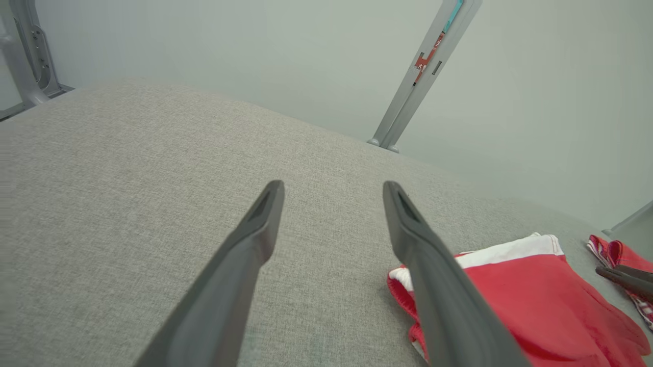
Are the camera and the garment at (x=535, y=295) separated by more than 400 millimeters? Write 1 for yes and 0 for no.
0
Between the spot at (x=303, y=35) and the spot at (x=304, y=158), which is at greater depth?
spot at (x=303, y=35)
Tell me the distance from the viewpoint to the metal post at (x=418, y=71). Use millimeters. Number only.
638
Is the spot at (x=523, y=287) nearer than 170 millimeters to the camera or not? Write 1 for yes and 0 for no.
0
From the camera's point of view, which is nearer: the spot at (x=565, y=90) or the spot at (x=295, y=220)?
spot at (x=295, y=220)
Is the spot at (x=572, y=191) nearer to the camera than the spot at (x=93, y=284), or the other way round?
spot at (x=93, y=284)
